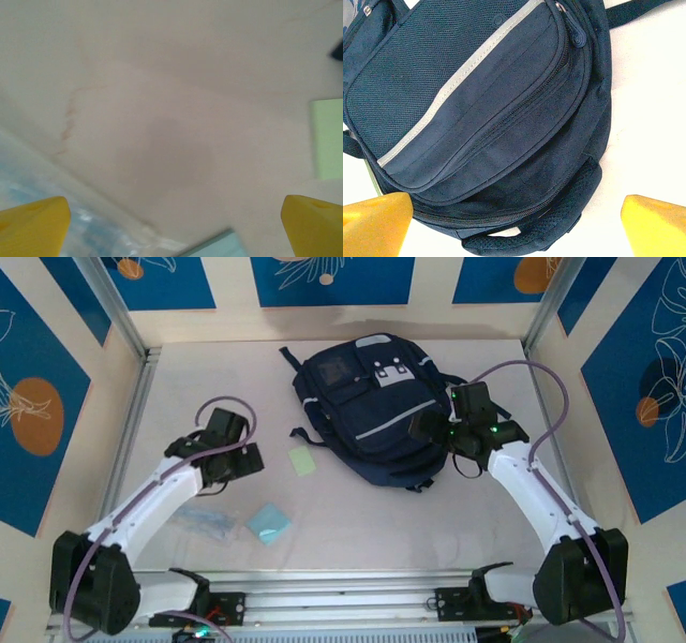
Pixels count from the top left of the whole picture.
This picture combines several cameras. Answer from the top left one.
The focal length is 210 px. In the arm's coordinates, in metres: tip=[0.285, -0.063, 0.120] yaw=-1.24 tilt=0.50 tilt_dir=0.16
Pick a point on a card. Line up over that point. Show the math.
Card: pixel (327, 138)
Spot straight below the gripper: (164, 169)
Gap right in the picture ≈ 0.159 m
Gap up in the picture ≈ 0.027 m
Picture right, in the arm's axes = (cos(yaw), sin(yaw)) = (cos(-1.24), sin(-1.24)) = (0.325, -0.946)
Picture up, in the arm's axes = (-sin(yaw), cos(yaw)) = (0.946, 0.325)
Move = gap right · picture right + gap up · picture up = 0.159 · (0.325, -0.946) + 0.027 · (0.946, 0.325) = (0.077, -0.142) m
Target = tip + move = (0.285, -0.063) + (0.077, -0.142) = (0.362, -0.205) m
Distance to move = √(0.077² + (-0.142)²) = 0.162 m
Lined up to begin with (within 0.02 m)? 0.162 ≥ 0.02, so no
